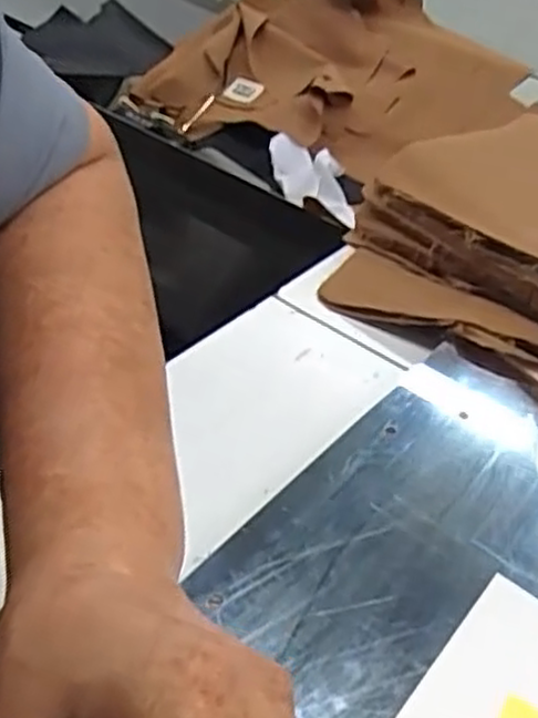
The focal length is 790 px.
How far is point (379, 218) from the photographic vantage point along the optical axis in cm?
69.5

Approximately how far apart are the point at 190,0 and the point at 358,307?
92.8 cm

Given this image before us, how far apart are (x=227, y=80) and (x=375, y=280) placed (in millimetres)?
656

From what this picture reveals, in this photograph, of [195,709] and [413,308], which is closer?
[195,709]

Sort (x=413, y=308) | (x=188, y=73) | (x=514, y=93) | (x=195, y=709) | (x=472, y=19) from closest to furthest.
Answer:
(x=195, y=709), (x=413, y=308), (x=514, y=93), (x=188, y=73), (x=472, y=19)

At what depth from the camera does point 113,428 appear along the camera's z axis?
27.8 centimetres

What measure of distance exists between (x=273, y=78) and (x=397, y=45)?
0.641 feet

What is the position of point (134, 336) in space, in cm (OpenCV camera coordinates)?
(-5.1, -1.0, 31.5)

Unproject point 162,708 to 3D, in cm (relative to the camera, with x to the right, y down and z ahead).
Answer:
(-2.3, 7.6, 18.8)

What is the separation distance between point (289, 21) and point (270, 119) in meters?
0.190

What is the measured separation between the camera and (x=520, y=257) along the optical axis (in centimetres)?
57.9

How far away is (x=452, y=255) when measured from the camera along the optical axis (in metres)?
0.637

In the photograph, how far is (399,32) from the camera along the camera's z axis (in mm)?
1165

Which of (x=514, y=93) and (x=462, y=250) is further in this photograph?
(x=514, y=93)

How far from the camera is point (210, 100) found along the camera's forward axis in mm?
1175

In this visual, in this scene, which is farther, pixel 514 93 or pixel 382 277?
pixel 514 93

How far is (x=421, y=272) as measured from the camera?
0.663m

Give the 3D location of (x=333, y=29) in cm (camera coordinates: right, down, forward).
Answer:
(9.7, -50.2, 115.9)

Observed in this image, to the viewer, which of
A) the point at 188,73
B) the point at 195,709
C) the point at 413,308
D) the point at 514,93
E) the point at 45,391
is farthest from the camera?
the point at 188,73

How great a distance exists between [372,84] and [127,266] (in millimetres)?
894

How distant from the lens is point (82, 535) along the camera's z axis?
247mm

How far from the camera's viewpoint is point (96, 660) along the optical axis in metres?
0.204

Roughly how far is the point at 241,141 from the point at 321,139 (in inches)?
4.47
